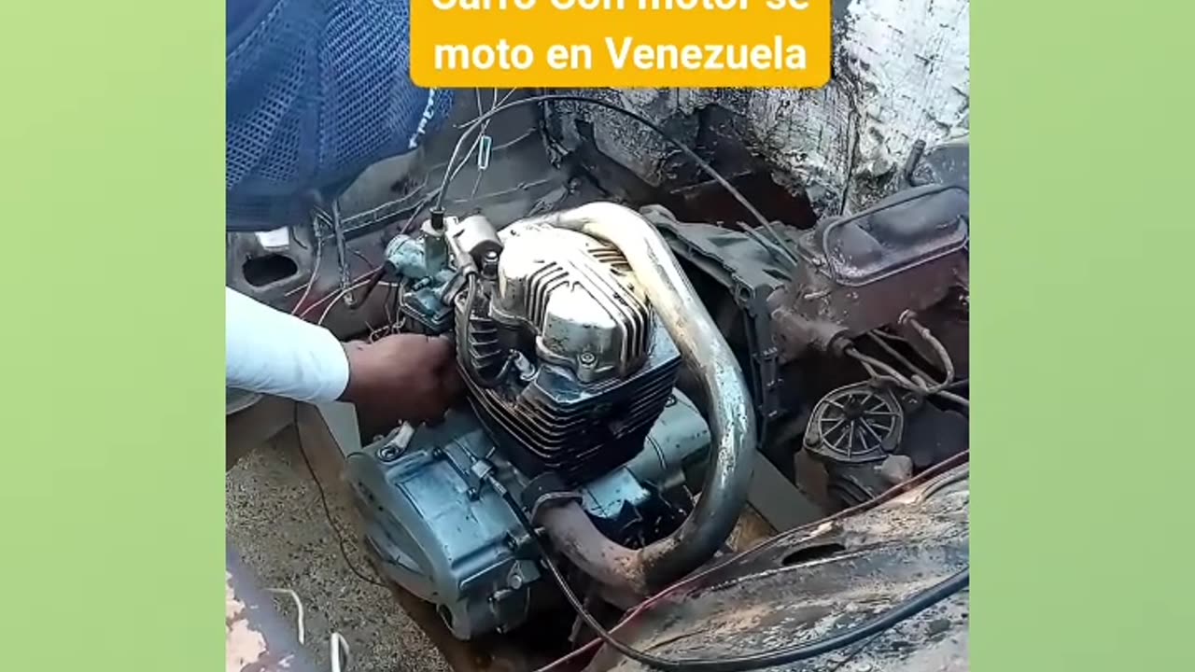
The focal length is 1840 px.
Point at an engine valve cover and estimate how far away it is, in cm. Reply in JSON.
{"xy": [574, 301], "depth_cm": 171.0}
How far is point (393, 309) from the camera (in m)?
1.852
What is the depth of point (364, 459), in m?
1.867
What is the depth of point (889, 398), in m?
1.847
